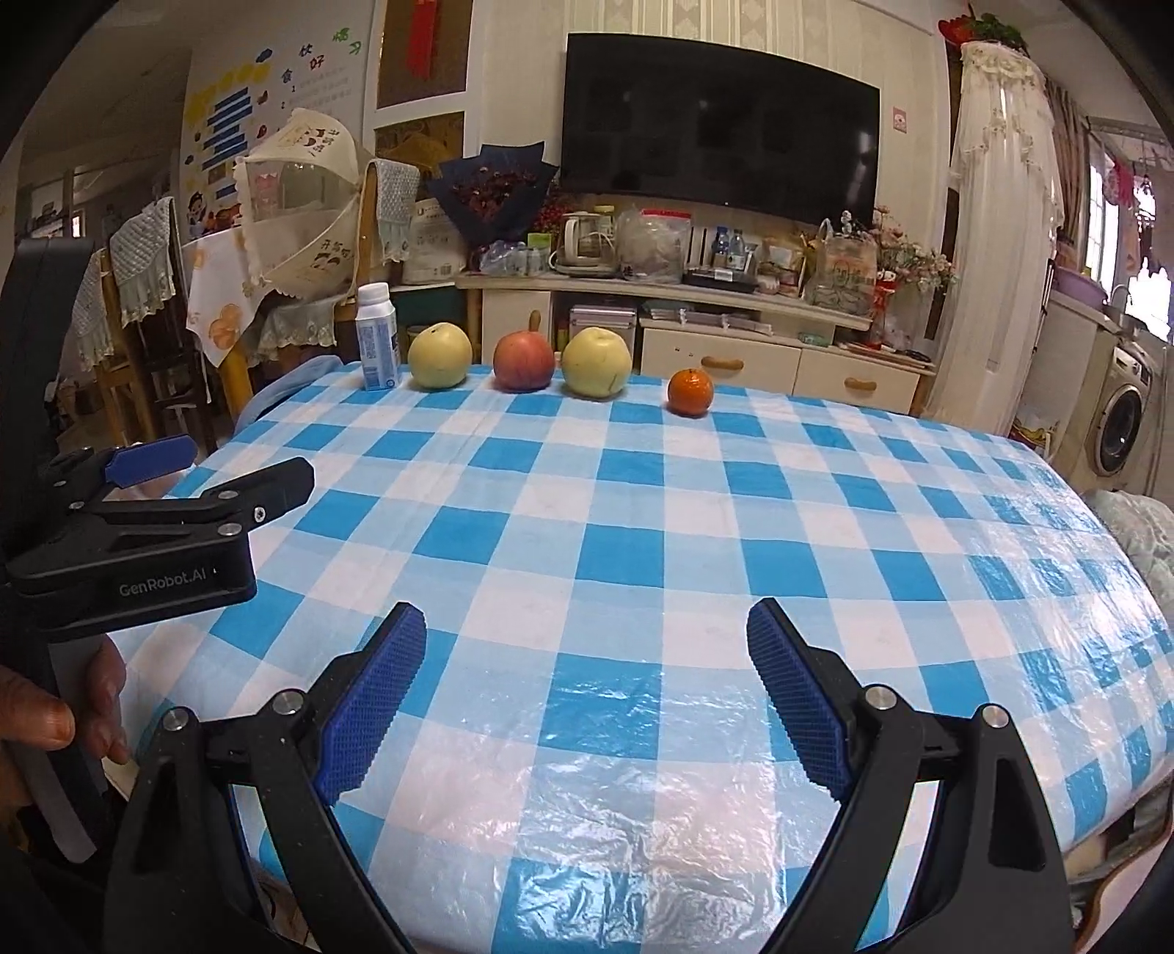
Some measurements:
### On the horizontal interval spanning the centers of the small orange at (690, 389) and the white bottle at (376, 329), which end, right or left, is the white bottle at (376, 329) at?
left

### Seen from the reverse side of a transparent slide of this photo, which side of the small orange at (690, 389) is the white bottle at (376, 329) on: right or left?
right

